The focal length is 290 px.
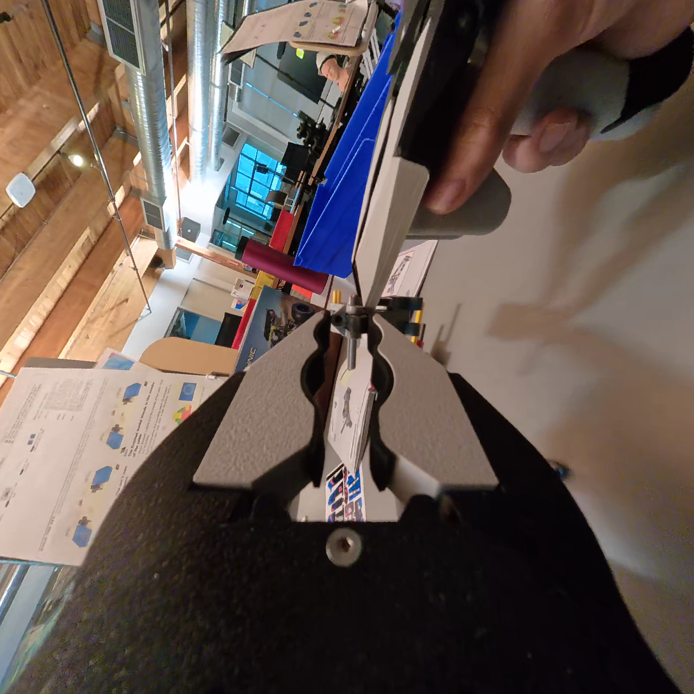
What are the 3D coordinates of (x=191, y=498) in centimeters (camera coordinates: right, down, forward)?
(-3.3, 3.2, 6.1)

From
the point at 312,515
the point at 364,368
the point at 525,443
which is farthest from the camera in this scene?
the point at 312,515

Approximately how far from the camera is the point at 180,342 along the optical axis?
530 mm

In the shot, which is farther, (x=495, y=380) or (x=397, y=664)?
(x=495, y=380)

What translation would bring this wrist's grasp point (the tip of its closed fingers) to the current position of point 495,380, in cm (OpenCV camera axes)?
(9.5, 3.6, 3.4)

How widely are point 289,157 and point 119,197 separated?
2.950 m

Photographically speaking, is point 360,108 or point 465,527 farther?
point 360,108

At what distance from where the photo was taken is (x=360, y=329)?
0.137 metres

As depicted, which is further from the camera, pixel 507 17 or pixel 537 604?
pixel 507 17

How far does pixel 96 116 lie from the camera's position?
143.93 inches

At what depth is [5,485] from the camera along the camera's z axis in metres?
0.459

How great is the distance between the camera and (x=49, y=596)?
12.898 feet

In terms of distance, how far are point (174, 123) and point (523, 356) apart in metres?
6.322

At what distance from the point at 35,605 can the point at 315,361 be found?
6.442 meters

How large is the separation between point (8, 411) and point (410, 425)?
2.497 feet

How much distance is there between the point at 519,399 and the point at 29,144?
4512mm

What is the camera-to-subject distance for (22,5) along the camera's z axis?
2532 mm

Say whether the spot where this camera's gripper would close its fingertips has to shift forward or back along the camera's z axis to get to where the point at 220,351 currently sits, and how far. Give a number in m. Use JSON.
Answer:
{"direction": "forward", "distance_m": 0.371}

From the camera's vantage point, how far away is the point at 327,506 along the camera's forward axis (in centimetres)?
33.3

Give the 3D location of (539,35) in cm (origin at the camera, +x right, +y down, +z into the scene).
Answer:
(6.0, -9.7, 9.1)

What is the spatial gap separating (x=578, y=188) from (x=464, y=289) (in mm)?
93

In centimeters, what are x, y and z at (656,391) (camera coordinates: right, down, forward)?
(12.5, 1.8, 11.7)

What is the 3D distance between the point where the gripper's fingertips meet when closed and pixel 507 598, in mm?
123

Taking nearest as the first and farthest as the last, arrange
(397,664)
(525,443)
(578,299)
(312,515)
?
(397,664) → (525,443) → (578,299) → (312,515)

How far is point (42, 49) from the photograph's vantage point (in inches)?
111.76

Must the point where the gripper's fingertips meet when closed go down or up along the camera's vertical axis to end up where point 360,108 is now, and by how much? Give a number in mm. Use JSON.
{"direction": "up", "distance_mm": 371}

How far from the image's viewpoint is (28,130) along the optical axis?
2787mm
